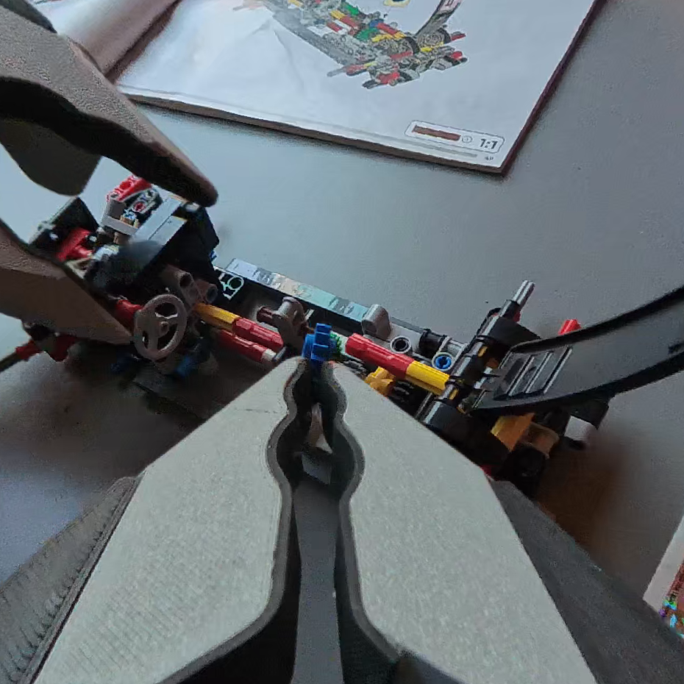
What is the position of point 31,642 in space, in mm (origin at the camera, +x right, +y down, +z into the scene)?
(-37, 36, 63)

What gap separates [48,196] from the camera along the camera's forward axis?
1.055 ft

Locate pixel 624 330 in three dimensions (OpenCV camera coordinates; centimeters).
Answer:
(6.3, -0.1, 13.8)

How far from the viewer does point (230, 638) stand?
0.065 metres

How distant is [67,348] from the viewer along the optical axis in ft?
0.767

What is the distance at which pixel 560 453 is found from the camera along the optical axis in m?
0.191

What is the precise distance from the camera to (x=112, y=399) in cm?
23.7

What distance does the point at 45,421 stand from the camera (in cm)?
23.7

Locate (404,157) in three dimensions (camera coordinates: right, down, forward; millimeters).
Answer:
(27, -82, 295)

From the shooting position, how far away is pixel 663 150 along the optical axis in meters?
0.267

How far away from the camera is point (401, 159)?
295mm

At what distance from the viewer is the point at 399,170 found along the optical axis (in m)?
0.291
